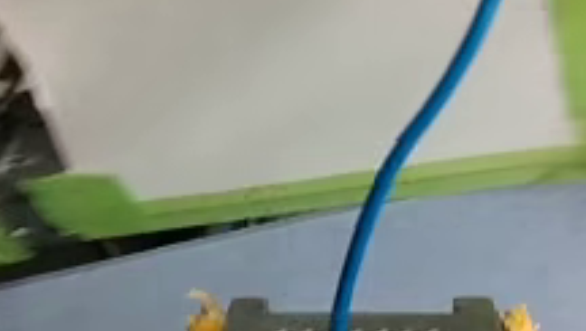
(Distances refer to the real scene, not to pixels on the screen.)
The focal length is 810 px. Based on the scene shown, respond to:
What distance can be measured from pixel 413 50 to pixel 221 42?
0.085m

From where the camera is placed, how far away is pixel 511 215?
1.380ft

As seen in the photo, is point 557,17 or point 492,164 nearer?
point 557,17

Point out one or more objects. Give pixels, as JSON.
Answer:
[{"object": "blue cable", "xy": [427, 112]}]

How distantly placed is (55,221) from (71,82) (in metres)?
0.114

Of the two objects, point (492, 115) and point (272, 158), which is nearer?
point (492, 115)

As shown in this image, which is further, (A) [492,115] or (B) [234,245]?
(B) [234,245]

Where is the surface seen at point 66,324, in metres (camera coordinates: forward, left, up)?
(0.508, 0.139, -0.098)

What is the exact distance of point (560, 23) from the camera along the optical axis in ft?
1.031

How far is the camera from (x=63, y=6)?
1.260 feet

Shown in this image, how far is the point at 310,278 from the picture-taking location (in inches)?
18.18

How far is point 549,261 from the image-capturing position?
1.426 feet

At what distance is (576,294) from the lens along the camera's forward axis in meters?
0.445

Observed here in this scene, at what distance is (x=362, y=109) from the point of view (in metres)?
0.374

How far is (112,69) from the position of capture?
15.73 inches

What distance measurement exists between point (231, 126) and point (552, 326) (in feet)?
0.725

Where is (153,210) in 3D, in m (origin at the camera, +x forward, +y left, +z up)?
(0.469, 0.079, -0.026)

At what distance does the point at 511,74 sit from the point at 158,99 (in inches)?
6.62
